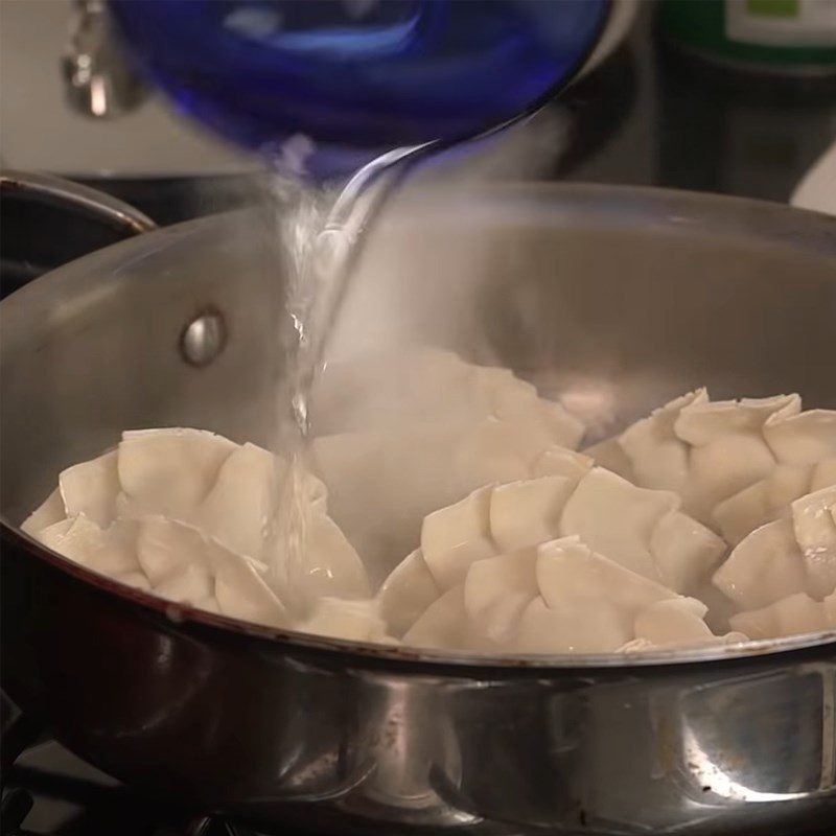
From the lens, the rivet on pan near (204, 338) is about 601 millimetres away.
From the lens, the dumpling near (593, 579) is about 498 millimetres away.
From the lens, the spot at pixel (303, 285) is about 594 millimetres away.
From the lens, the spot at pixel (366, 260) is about 618 millimetres away.
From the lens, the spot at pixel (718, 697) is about 419 millimetres away.
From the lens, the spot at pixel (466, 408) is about 607 millimetres away.
